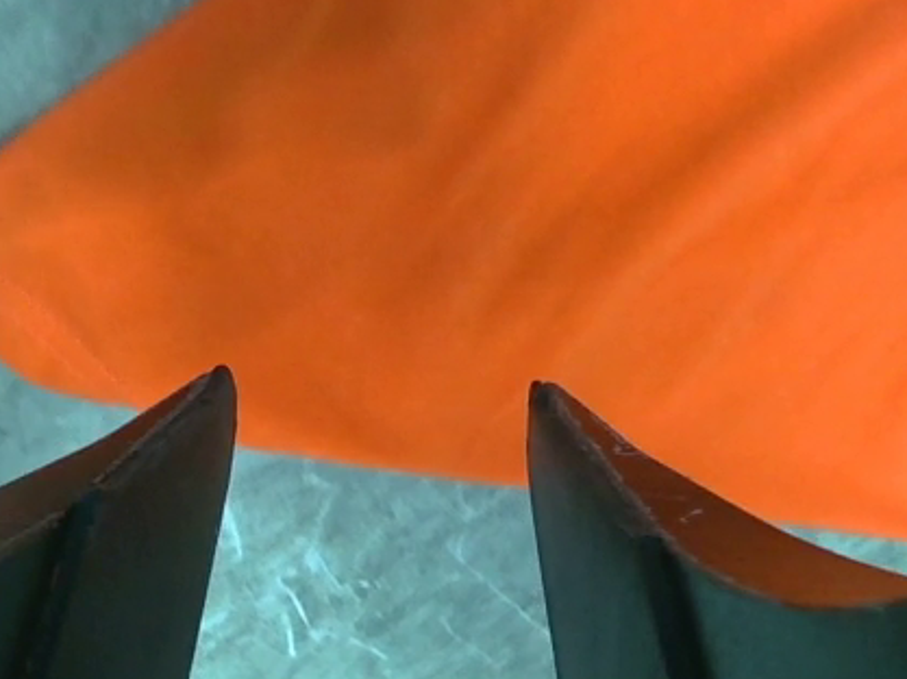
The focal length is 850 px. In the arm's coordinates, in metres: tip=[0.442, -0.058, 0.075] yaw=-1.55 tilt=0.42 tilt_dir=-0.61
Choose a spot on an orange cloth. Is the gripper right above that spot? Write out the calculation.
Orange cloth: at (684, 99)
Where the gripper would land: (323, 242)
Error right in the picture ≈ 0.089 m
Error up in the picture ≈ 0.029 m
Picture right, in the arm's axes = (cos(yaw), sin(yaw)) = (cos(-1.55), sin(-1.55)) = (0.021, -1.000)
Picture up, in the arm's axes = (-sin(yaw), cos(yaw)) = (1.000, 0.021)
Move = error right * picture right + error up * picture up = 0.089 * (0.021, -1.000) + 0.029 * (1.000, 0.021) = (0.031, -0.088) m
Target = tip + move = (0.442, -0.058) + (0.031, -0.088) = (0.473, -0.146) m
Distance to move = sqrt(0.031^2 + (-0.088)^2) = 0.093 m
Lined up (within 0.02 m)? 0.093 >= 0.02, so no
